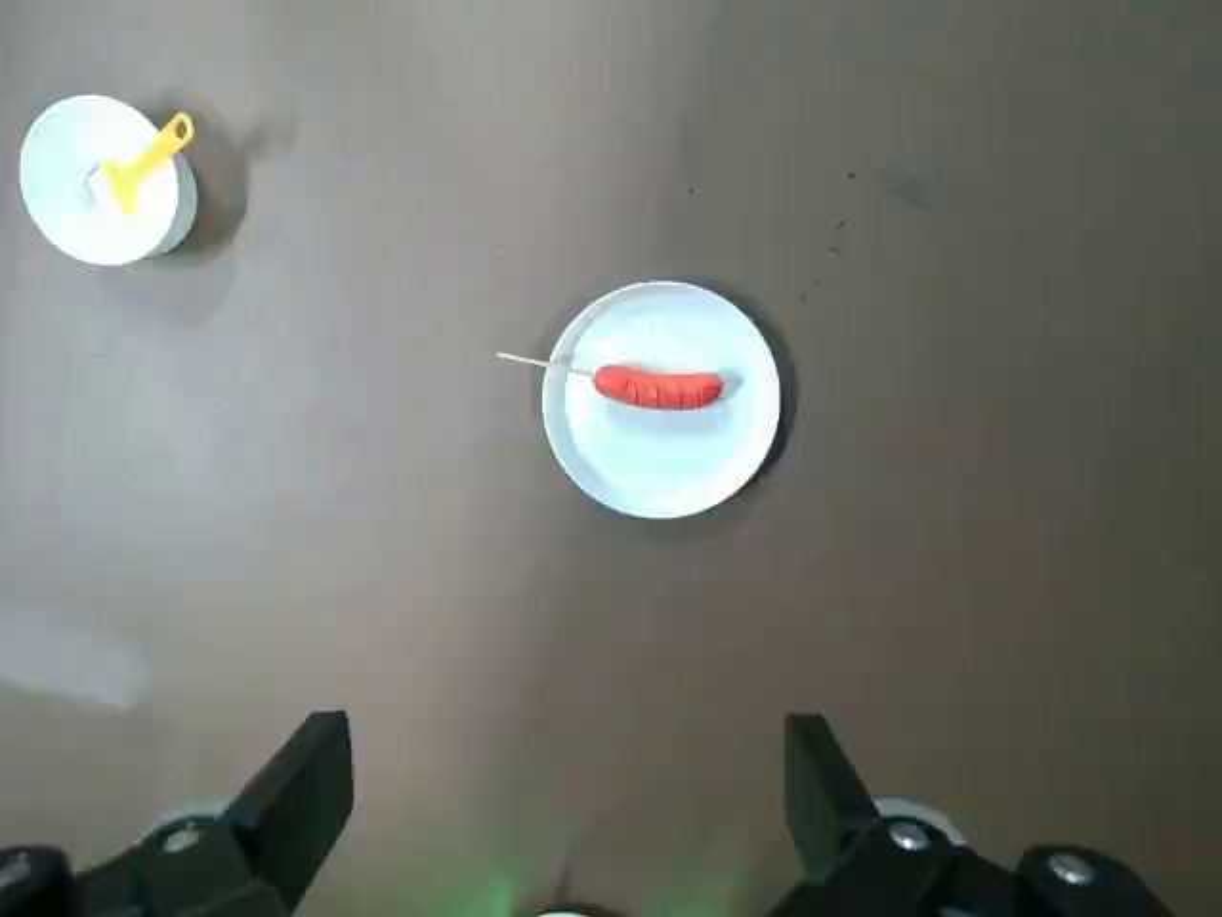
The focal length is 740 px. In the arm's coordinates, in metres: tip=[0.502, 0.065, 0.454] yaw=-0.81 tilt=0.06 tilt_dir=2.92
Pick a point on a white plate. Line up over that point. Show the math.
White plate: at (646, 463)
Where the gripper would land: (630, 448)
Offset right in the picture ≈ 0.012 m
Offset up in the picture ≈ -0.012 m
Picture right, in the arm's axes = (cos(yaw), sin(yaw)) = (cos(-0.81), sin(-0.81)) = (0.689, -0.724)
Picture up, in the arm's axes = (-sin(yaw), cos(yaw)) = (0.724, 0.689)
Move = offset right × picture right + offset up × picture up = 0.012 × (0.689, -0.724) + (-0.012) × (0.724, 0.689) = (0.000, -0.017) m
New position = tip + move = (0.502, 0.065) + (0.000, -0.017) = (0.502, 0.048) m
Distance to move = √(0.000² + (-0.017)²) = 0.017 m
Lined up already (within 0.02 m)? 0.017 < 0.02, so yes
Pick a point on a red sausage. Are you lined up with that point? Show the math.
Red sausage: at (631, 386)
Where the gripper would land: (630, 448)
Offset right in the picture ≈ 0.001 m
Offset up in the picture ≈ 0.050 m
Picture right, in the arm's axes = (cos(yaw), sin(yaw)) = (cos(-0.81), sin(-0.81)) = (0.689, -0.724)
Picture up, in the arm's axes = (-sin(yaw), cos(yaw)) = (0.724, 0.689)
Move = offset right × picture right + offset up × picture up = 0.001 × (0.689, -0.724) + 0.050 × (0.724, 0.689) = (0.037, 0.034) m
New position = tip + move = (0.502, 0.065) + (0.037, 0.034) = (0.539, 0.099) m
Distance to move = √(0.037² + 0.034²) = 0.050 m
Lined up (within 0.02 m)? 0.050 ≥ 0.02, so no
